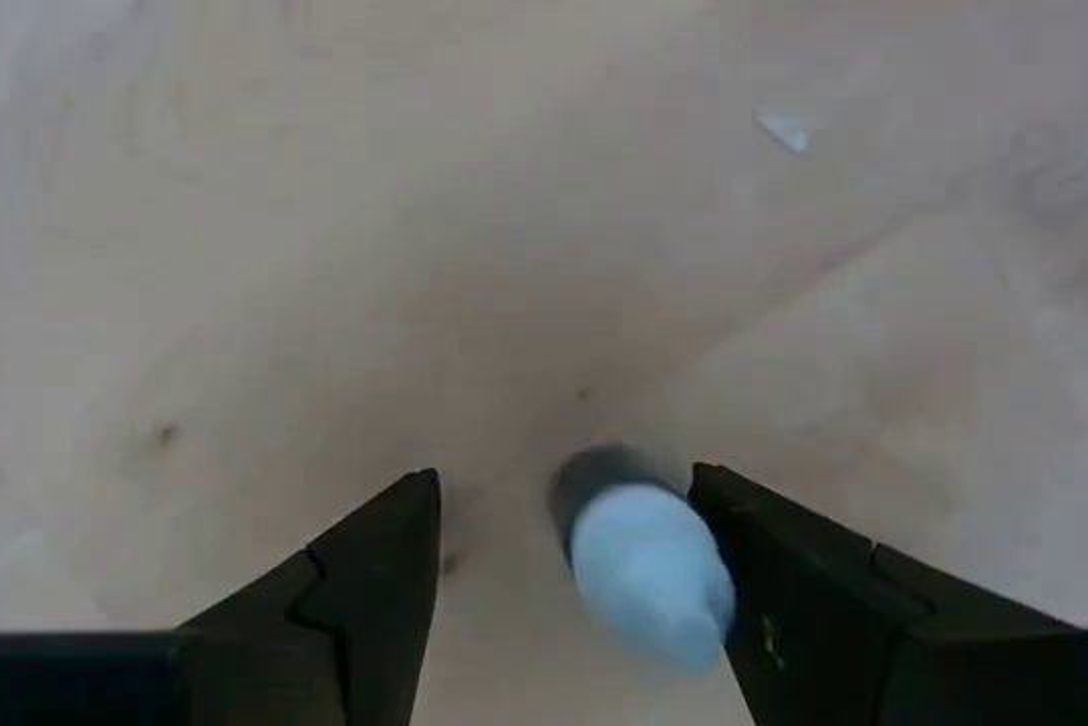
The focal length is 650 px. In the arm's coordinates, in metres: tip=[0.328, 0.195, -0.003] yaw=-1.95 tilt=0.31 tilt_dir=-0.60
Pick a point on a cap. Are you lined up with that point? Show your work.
Cap: pixel (657, 585)
Spot straight below the gripper: (559, 483)
Offset right in the picture ≈ 0.006 m
Offset up in the picture ≈ -0.004 m
Picture right, in the arm's axes = (cos(yaw), sin(yaw)) = (cos(-1.95), sin(-1.95)) = (-0.370, -0.929)
Picture up, in the arm's axes = (-sin(yaw), cos(yaw)) = (0.929, -0.370)
Move = offset right × picture right + offset up × picture up = 0.006 × (-0.370, -0.929) + (-0.004) × (0.929, -0.370) = (-0.006, -0.004) m
Goal = tip + move = (0.328, 0.195) + (-0.006, -0.004) = (0.322, 0.191) m
Length of the move = √((-0.006)² + (-0.004)²) = 0.007 m
Lined up (within 0.02 m)? 0.007 < 0.02, so yes
